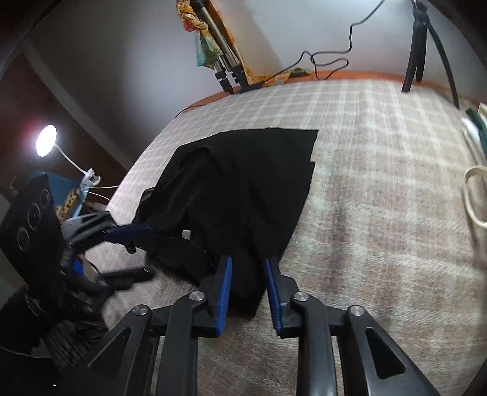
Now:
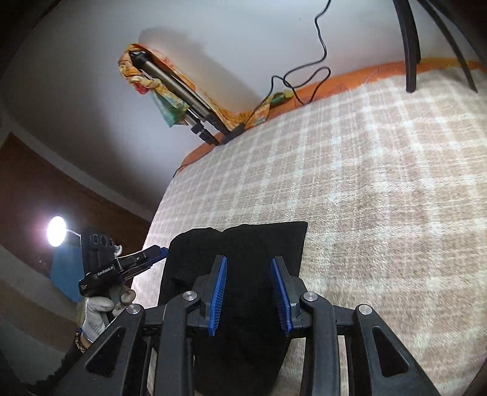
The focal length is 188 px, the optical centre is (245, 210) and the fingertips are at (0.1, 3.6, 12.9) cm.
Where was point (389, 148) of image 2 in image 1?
[382, 128]
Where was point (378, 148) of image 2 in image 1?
[373, 125]
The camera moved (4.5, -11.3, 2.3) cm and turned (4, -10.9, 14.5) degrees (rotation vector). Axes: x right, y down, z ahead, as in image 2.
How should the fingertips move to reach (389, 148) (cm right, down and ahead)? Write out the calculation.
In image 1: (382, 128)
Lens distortion: too large to triangulate
Depth by eye ≈ 12.7 cm
Right of the camera ≈ 13.1 cm
Down from the camera ≈ -5.7 cm
From the fingertips = (right, down, depth) - fingertips = (13.1, -5.7, 12.7) - (0.1, 3.6, 12.9) = (13.0, -9.3, -0.2) cm
Between the fingers? no
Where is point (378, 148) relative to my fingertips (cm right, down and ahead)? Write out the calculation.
In image 1: (373, 125)
Lens distortion: too large to triangulate
Depth by eye ≈ 13.5 cm
Right of the camera ≈ 12.3 cm
Down from the camera ≈ -5.8 cm
From the fingertips = (right, down, depth) - fingertips = (12.3, -5.8, 13.5) - (0.1, 3.6, 12.9) = (12.2, -9.4, 0.6) cm
Between the fingers? no
